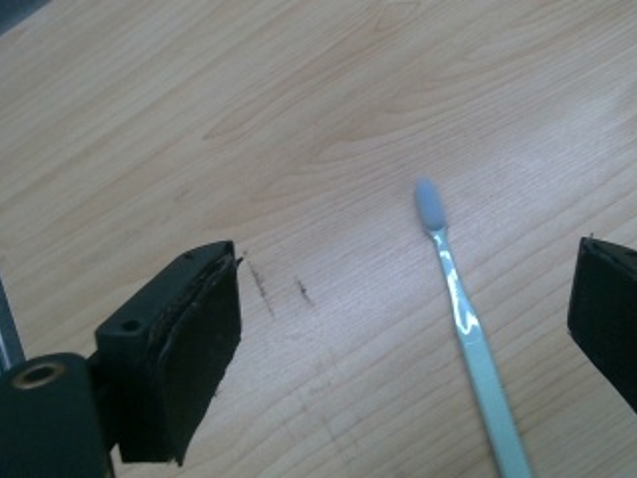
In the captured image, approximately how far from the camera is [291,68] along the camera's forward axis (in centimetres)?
27.3

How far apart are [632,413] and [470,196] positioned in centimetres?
12.5

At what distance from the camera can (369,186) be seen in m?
0.240

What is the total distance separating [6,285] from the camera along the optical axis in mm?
290

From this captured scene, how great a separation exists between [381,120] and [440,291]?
4.09 inches

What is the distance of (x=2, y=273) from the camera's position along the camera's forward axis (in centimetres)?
29.3

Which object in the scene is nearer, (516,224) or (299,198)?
(516,224)

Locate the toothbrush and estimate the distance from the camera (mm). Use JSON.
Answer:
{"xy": [460, 319], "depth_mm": 207}

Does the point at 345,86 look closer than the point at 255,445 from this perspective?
No

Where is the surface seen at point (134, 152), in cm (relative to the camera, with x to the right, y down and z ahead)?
(-11.8, -5.6, 29.1)

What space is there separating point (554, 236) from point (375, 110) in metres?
0.121

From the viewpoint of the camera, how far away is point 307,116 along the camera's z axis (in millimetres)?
262

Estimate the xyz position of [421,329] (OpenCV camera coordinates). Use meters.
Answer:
(0.052, 0.046, 0.215)

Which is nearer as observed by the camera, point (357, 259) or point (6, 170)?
point (357, 259)

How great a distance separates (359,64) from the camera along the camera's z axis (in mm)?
260

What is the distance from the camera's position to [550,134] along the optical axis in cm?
21.8

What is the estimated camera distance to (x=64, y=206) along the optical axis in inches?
11.60

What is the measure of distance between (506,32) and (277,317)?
0.679ft
